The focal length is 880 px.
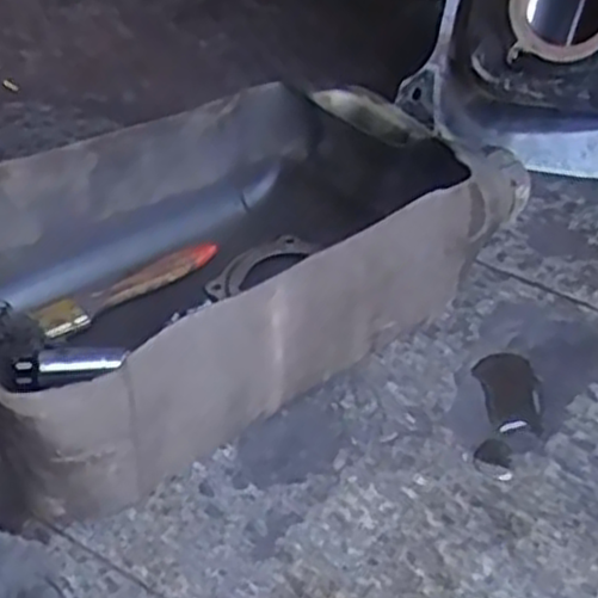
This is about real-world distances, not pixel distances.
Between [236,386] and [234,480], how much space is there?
5.8 centimetres

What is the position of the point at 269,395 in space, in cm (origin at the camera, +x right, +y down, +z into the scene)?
(-1.4, 4.7, 42.8)

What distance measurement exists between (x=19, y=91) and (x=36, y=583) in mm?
460

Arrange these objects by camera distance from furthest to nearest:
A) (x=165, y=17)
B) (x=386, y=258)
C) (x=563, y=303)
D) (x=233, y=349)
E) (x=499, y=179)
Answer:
(x=165, y=17)
(x=563, y=303)
(x=499, y=179)
(x=386, y=258)
(x=233, y=349)

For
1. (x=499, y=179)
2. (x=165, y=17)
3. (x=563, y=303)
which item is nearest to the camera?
(x=499, y=179)

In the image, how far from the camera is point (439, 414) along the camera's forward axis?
471 millimetres

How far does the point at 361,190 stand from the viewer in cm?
55.2

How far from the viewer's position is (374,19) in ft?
2.733

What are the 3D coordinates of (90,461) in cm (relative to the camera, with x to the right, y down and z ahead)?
(-8.6, 6.7, 36.5)

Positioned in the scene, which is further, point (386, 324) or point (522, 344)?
point (522, 344)

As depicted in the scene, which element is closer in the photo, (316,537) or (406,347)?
(316,537)

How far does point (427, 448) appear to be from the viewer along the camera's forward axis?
456mm

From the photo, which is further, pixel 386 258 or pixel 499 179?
pixel 499 179

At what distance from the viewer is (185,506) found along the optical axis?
423 mm

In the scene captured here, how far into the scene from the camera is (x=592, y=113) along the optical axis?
59.8 cm

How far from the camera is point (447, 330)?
1.714ft

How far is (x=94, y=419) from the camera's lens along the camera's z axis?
35.1 centimetres

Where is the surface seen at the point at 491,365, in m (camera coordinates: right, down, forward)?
(0.109, 0.038, 0.502)

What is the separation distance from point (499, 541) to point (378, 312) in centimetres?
12.4

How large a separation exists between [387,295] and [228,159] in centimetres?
17.5

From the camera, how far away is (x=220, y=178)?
573mm

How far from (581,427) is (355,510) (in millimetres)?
135

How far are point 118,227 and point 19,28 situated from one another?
371 millimetres
